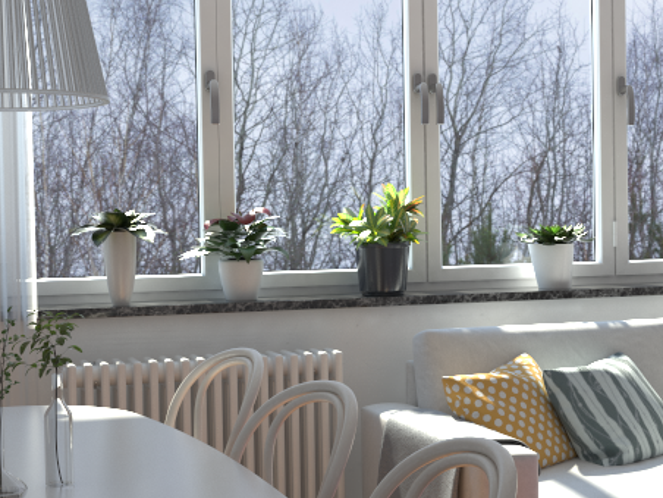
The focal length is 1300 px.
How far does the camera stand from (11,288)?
3953 mm

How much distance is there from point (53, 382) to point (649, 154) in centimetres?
335

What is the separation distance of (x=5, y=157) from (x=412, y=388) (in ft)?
4.84

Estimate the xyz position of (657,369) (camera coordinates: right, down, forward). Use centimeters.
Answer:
(107, 40, 428)

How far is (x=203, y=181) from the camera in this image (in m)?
4.43

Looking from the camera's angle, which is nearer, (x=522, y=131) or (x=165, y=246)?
(x=165, y=246)

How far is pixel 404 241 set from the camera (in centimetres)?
442

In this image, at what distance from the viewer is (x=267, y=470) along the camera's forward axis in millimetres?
2350

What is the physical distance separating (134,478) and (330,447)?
80.7 inches

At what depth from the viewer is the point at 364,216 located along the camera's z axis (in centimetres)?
465

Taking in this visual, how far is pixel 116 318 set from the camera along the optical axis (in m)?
4.14

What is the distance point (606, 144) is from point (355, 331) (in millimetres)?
1269

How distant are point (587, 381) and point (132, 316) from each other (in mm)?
1427

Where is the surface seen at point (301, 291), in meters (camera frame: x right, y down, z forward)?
(-0.11, 0.15, 4.56)

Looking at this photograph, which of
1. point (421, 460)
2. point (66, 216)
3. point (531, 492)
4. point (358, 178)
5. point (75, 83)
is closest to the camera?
point (75, 83)

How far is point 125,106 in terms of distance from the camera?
4388mm

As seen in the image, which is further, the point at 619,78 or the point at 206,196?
the point at 619,78

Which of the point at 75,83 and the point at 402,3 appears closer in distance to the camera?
the point at 75,83

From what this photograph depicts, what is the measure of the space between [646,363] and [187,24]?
191 cm

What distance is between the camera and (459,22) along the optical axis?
4.75 metres

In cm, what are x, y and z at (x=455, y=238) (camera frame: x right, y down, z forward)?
(45, -4, 476)

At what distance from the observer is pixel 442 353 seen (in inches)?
162

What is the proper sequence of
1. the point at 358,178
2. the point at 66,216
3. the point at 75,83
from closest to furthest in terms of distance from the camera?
the point at 75,83
the point at 66,216
the point at 358,178
